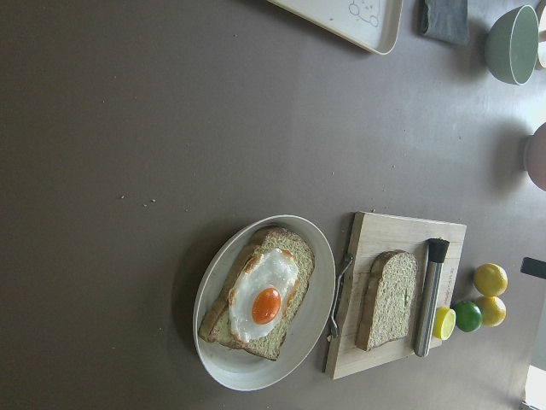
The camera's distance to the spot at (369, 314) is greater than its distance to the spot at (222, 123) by 0.172 metres.
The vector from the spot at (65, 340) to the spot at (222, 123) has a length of 0.237 metres.
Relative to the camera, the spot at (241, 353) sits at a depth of 0.448 metres.
